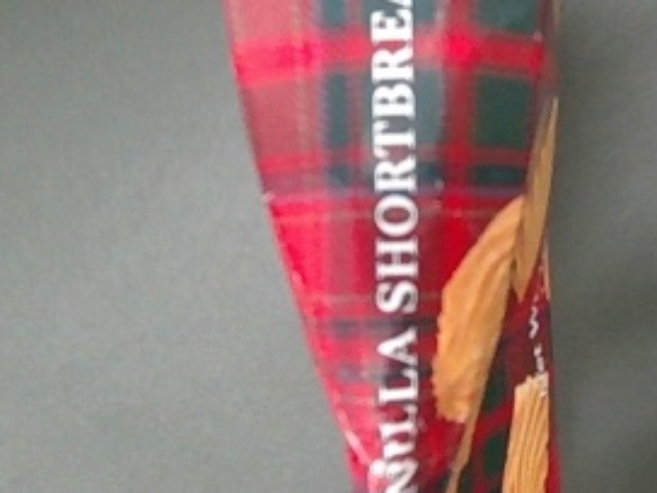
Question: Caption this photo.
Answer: Red tartan vanilla shortbread package on grey

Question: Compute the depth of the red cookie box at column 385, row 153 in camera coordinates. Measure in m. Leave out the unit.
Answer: 0.097

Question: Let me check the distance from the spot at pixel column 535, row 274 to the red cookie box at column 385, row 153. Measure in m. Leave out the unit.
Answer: 0.101

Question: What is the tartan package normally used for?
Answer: It is used to hold and sell shortbread biscuits.

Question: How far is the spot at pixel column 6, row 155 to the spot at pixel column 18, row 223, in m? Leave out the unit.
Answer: 0.019

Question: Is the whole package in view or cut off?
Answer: It is cut off at the top and bottom of the photo.

